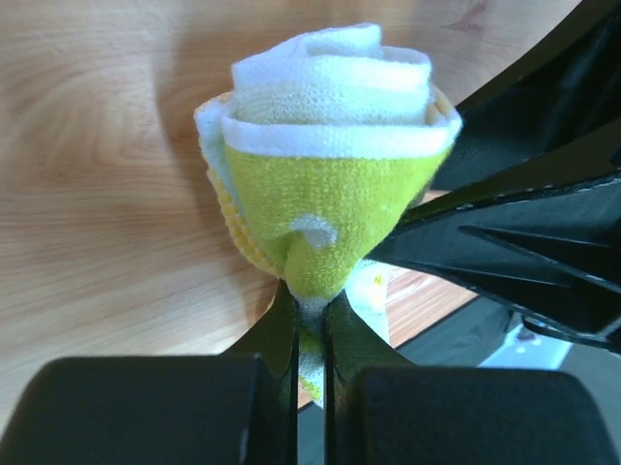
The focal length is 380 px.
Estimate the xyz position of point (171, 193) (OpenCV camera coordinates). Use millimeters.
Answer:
(-44, -13, 115)

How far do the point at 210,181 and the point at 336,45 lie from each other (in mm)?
57

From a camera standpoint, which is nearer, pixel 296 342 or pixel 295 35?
pixel 296 342

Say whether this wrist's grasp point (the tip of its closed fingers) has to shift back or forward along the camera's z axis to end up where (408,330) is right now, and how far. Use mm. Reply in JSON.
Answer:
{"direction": "forward", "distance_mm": 116}

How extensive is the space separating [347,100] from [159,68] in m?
0.051

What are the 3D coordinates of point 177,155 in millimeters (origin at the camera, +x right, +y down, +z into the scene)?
(-41, -23, 111)

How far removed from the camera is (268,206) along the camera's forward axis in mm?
96

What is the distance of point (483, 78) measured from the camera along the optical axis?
0.183 m

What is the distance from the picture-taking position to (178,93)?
0.103 m

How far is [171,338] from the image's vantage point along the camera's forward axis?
14.0cm

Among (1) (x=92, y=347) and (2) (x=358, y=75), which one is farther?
(1) (x=92, y=347)

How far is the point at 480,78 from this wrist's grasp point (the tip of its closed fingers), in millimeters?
130

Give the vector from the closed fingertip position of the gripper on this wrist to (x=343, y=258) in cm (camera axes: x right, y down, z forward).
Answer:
(0.8, -1.4, -4.8)

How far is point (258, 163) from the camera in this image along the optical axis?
0.296 ft

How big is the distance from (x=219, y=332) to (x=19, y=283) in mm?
72

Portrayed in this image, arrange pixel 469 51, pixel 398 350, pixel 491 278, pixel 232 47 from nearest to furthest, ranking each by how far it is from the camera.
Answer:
1. pixel 232 47
2. pixel 491 278
3. pixel 469 51
4. pixel 398 350

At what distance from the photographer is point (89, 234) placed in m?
0.106

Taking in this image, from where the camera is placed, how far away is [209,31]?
0.100 metres

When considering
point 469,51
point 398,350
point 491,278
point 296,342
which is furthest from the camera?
point 398,350

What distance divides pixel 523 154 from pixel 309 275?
0.096m

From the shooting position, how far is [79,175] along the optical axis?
9.7cm

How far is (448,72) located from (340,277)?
0.116 m

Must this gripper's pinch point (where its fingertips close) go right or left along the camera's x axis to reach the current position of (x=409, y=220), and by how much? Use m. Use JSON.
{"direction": "right", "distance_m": 0.030}

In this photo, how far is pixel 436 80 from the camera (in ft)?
0.537

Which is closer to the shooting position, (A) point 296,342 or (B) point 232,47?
(A) point 296,342

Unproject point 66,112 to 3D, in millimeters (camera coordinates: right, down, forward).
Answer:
(-60, -29, 90)
